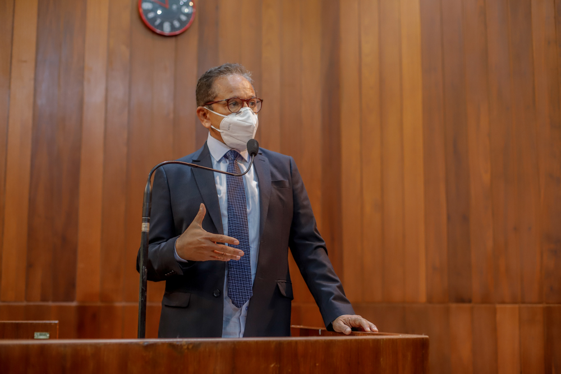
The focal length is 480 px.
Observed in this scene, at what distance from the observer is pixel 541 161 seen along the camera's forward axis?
9.29 ft

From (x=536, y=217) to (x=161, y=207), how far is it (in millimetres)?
2198

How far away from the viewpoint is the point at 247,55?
9.31ft

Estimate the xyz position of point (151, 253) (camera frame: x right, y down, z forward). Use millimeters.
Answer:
(-412, 213, 1524)

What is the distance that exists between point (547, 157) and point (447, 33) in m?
0.94

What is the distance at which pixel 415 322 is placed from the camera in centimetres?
267

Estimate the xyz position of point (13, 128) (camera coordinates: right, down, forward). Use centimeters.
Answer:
(-146, -32, 261)

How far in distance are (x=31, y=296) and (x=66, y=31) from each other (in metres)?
1.47

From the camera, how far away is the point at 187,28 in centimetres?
278

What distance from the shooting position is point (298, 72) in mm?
2875

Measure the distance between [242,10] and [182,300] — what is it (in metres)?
1.93

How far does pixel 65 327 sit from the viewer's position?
250 centimetres

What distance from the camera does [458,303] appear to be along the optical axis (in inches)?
106

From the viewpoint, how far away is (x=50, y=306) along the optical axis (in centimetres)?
251

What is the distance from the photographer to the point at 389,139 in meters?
2.83

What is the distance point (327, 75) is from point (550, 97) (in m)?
1.34

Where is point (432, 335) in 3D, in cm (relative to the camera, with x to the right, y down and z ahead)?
(85, 83, 266)

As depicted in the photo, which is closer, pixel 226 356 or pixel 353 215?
pixel 226 356

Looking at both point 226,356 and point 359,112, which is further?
point 359,112

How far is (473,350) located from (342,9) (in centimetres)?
212
